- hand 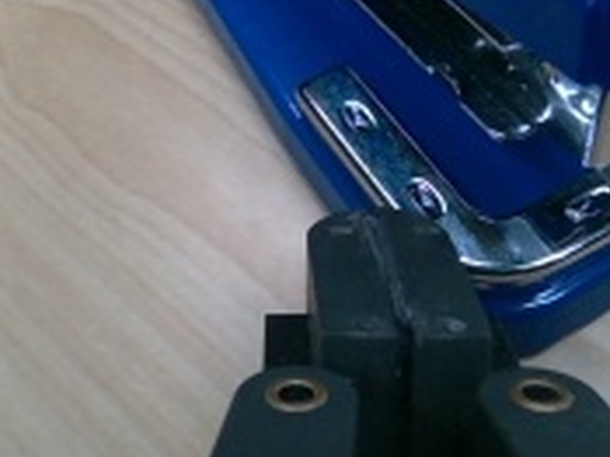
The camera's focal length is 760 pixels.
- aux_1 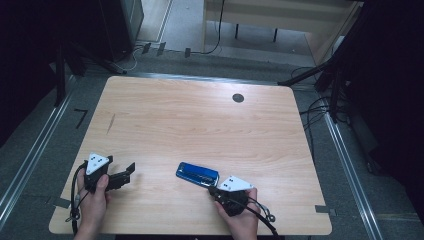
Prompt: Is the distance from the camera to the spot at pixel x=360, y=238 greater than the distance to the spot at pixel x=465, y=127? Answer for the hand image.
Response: No.

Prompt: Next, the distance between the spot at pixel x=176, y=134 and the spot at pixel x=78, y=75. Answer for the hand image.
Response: 0.027 m.

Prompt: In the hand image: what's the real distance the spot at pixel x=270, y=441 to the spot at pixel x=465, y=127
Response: 0.067 m.

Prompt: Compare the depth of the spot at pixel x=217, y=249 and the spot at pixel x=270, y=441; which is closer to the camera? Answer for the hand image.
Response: The spot at pixel x=270, y=441.

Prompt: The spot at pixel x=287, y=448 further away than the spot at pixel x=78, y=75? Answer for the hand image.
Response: No.

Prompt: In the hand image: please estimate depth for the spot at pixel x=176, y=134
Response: 0.138 m.

